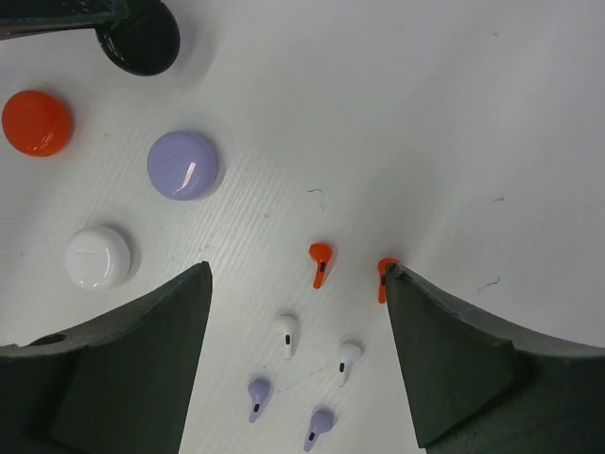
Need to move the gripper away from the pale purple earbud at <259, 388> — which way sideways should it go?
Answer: right
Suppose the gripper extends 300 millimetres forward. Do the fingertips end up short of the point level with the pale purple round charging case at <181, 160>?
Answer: no
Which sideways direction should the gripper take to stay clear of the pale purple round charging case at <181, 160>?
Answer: right
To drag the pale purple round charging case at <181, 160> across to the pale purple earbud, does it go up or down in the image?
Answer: down
